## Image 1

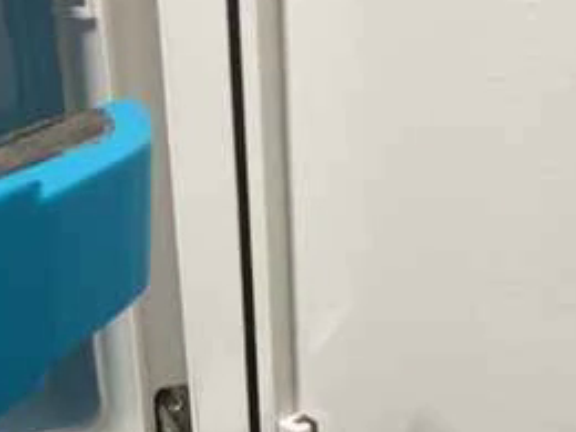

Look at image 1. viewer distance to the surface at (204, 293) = 0.256 m
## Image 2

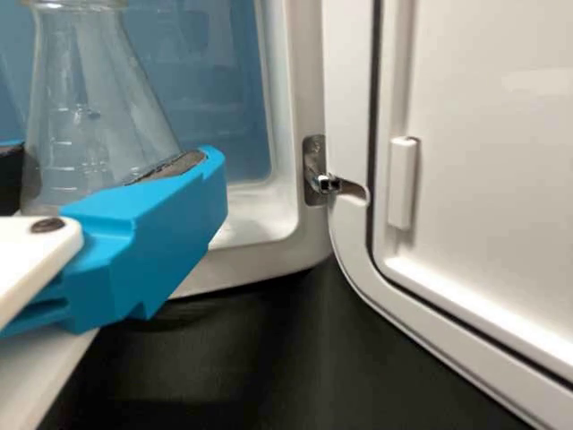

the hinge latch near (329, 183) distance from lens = 0.173 m
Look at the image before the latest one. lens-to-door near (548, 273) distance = 0.181 m
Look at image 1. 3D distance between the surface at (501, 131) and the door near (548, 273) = 0.027 m
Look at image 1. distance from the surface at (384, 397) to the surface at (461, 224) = 0.048 m
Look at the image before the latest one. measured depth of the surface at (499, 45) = 0.180 m
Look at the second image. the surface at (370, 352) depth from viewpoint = 0.155 m
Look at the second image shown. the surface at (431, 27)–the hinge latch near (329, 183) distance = 0.073 m
